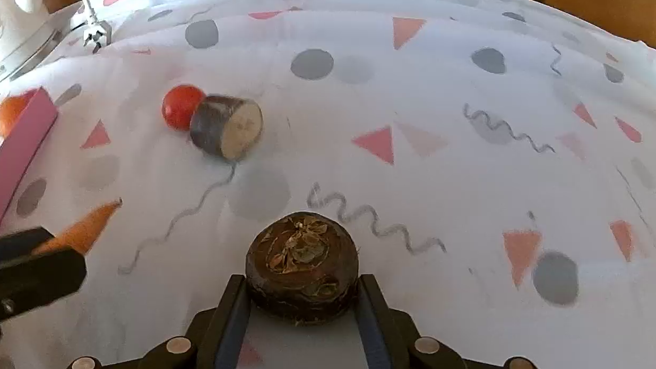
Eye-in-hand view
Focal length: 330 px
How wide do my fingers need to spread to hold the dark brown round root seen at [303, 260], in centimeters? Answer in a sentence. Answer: The real width of the dark brown round root seen at [303, 260] is roughly 3.9 cm.
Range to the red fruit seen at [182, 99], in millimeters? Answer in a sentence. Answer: Relative to the camera, the red fruit seen at [182, 99] sits at a depth of 176 mm.
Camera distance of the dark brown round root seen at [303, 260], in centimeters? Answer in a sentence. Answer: In this image, the depth of the dark brown round root seen at [303, 260] is roughly 10.9 cm.
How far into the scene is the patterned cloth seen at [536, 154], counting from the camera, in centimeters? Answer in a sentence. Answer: The patterned cloth seen at [536, 154] sits 16.1 cm from the camera.
